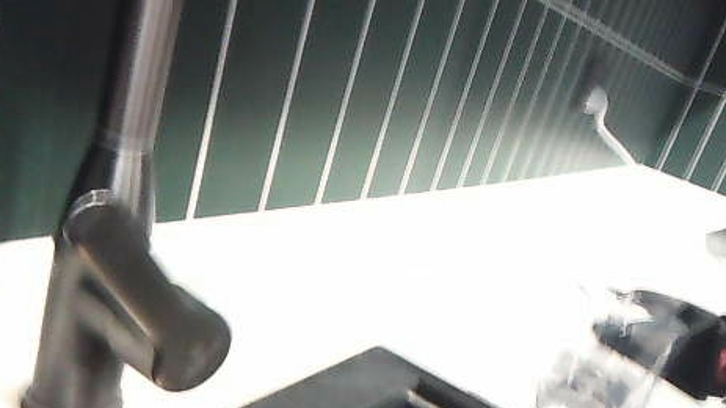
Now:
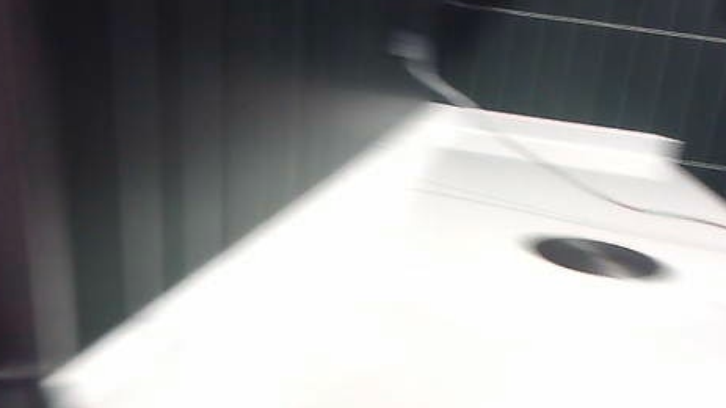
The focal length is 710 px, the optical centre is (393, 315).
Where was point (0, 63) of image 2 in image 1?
[158, 4]
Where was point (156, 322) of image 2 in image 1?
[263, 220]
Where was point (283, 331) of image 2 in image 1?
[366, 273]
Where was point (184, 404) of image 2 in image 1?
[268, 286]
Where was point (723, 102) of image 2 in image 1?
out of view
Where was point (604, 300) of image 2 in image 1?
hidden
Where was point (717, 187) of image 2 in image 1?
out of view
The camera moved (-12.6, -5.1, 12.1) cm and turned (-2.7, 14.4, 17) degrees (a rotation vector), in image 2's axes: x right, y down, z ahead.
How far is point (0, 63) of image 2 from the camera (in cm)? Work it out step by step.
In image 1: (158, 4)
Lens distortion: small
Corrected for the turn = (158, 4) rotated by (2.7, -14.4, -17) degrees = (-175, 40)
Disparity in x = -175 − 0 = -175 px
Pixels from centre = -175 − 393 = -568 px
Depth = (focal length × move right − pixels from centre × move ahead) ÷ disparity = (710 × (-12.6) − (-568) × 12.1) ÷ (-175) = (-8946 − (-6872.8)) ÷ (-175) = -2073.2 ÷ (-175) = 11.8 cm
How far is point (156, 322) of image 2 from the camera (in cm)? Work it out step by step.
In image 1: (263, 220)
Lens distortion: small
Corrected for the turn = (263, 220) rotated by (2.7, -14.4, -17) degrees = (36, 251)
Disparity in x = 36 − 156 = -120 px
Pixels from centre = 36 − 393 = -357 px
Depth = (focal length × move right − pixels from centre × move ahead) ÷ disparity = (710 × (-12.6) − (-357) × 12.1) ÷ (-120) = (-8946 − (-4319.7)) ÷ (-120) = -4626.3 ÷ (-120) = 38.6 cm
